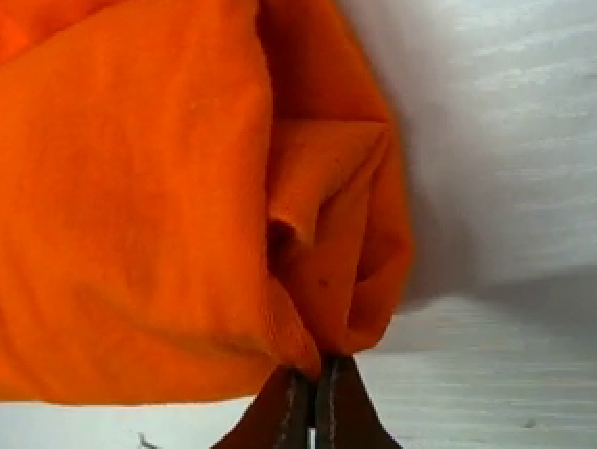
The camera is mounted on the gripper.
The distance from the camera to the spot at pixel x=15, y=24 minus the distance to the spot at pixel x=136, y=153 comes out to 0.033 m.
